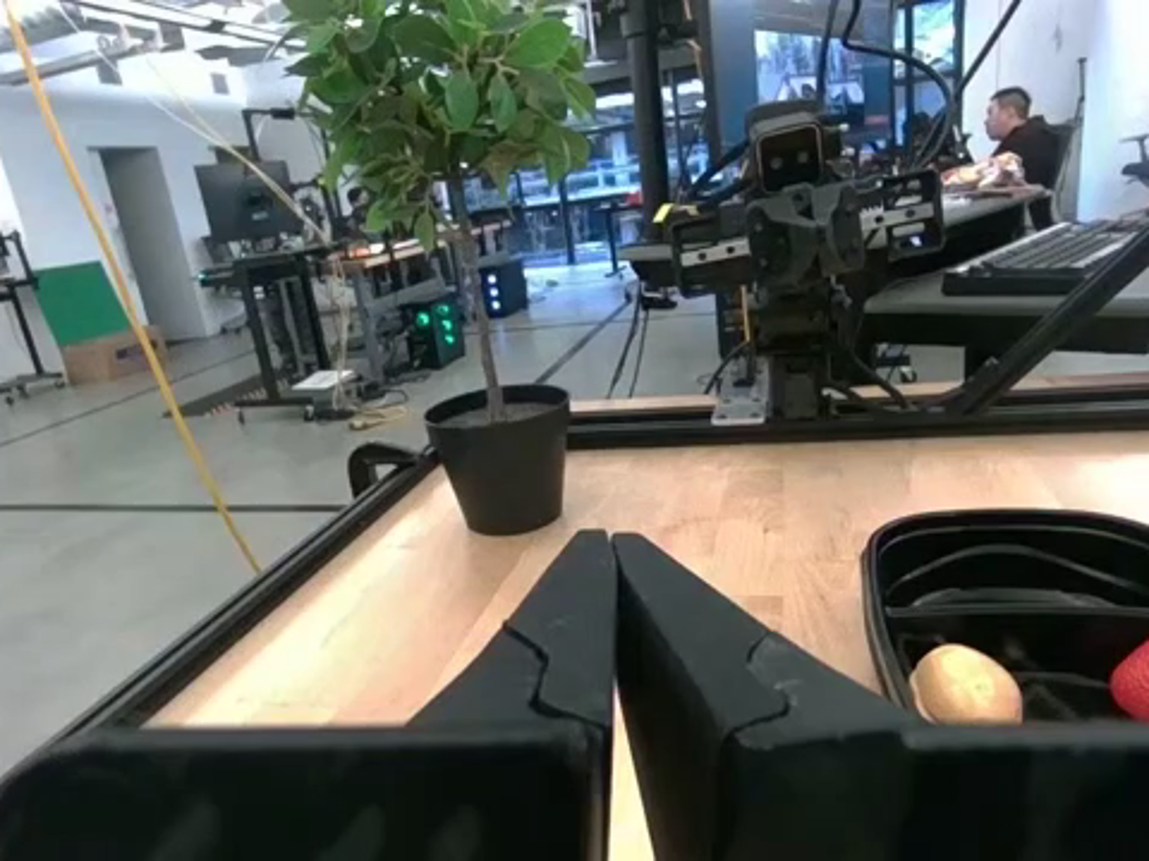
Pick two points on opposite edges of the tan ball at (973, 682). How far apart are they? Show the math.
Real span ≈ 4.4 cm
Endpoints: (908, 681), (1018, 684)
Span in pixels = √((1018 − 908)² + (684 − 681)²) = 110 px
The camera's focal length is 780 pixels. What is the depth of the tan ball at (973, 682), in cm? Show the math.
Depth = focal length × real span / span in pixels = 780 × 4.4 / 110 = 31.2 cm
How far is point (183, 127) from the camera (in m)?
6.069
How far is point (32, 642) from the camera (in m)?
2.389
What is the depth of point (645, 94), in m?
1.249
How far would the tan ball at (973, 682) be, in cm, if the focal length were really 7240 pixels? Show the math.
Depth = focal length × real span / span in pixels = 7240 × 4.4 / 110 = 289.6 cm
